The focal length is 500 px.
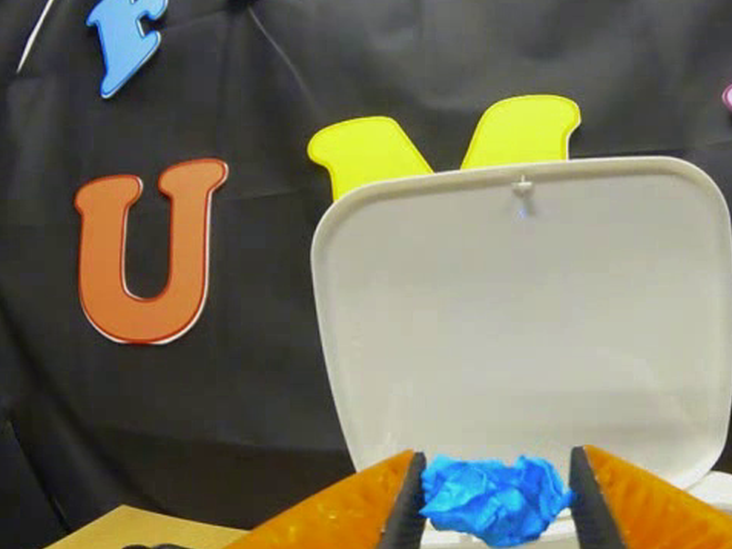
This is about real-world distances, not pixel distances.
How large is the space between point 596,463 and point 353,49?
0.609 metres

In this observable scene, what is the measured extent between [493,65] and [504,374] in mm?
500

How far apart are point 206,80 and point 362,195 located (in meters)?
0.600

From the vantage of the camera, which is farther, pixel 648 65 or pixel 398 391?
pixel 648 65

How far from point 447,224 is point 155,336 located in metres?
0.557

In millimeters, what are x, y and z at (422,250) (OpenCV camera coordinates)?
(22, -10, 189)

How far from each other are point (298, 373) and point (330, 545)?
1.488 ft

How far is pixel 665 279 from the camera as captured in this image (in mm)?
165

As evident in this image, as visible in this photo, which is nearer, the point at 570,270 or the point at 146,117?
the point at 570,270

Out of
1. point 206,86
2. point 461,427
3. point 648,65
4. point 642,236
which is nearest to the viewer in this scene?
point 642,236

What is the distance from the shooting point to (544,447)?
189mm

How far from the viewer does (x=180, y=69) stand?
26.49 inches

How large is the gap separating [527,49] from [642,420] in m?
0.548

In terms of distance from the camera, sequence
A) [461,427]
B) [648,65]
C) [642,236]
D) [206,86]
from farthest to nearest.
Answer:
[206,86] → [648,65] → [461,427] → [642,236]

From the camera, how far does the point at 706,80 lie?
480mm

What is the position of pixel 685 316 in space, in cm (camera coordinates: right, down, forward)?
(12.5, 2.1, 16.5)

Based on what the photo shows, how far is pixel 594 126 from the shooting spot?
0.532m

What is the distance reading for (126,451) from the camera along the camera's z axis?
0.625m

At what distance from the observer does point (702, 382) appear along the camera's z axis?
0.167 m

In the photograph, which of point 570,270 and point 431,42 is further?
point 431,42

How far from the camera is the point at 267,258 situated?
57.8 centimetres

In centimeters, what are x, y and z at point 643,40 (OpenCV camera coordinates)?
(35.9, -37.1, 52.1)

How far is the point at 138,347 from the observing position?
624 mm
